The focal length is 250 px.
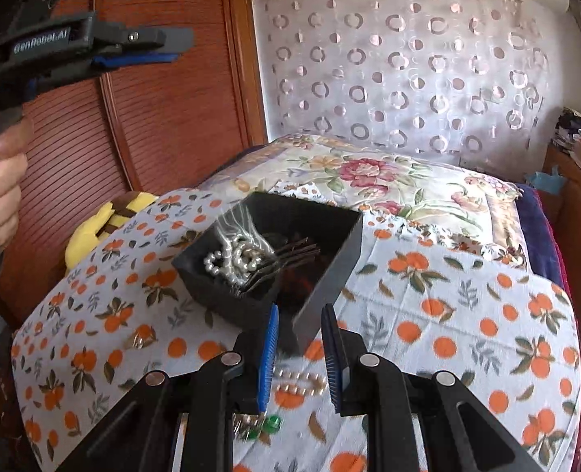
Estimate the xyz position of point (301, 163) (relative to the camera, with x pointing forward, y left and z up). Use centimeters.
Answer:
(113.7, -4.8, 33.7)

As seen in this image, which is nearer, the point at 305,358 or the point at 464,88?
the point at 305,358

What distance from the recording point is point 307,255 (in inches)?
8.43

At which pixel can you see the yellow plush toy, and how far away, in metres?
[98,227], 0.499 metres

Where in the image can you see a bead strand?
(301, 381)

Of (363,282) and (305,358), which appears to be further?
(363,282)

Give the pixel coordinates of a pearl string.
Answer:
(231, 260)

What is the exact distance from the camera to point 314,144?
1.29 metres

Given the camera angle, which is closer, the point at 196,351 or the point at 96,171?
the point at 196,351

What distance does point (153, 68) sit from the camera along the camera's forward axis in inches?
28.07

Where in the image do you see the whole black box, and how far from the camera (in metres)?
(268, 256), 0.227 metres

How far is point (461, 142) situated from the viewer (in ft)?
4.85

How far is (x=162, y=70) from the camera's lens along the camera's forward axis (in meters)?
0.75

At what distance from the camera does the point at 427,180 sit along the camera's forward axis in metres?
0.94

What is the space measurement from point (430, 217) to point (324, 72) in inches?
63.28

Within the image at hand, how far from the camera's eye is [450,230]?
26.33 inches

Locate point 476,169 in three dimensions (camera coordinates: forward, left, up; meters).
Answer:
(1.505, -1.434, 0.544)

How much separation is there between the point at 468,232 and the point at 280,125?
1959 millimetres

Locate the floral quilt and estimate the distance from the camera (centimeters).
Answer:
(382,175), 99.1 centimeters

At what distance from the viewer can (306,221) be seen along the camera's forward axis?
0.25 metres

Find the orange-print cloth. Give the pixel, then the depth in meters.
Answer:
(443, 314), 0.183 meters

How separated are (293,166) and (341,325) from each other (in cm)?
99.6

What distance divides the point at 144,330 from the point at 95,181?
31.40 inches
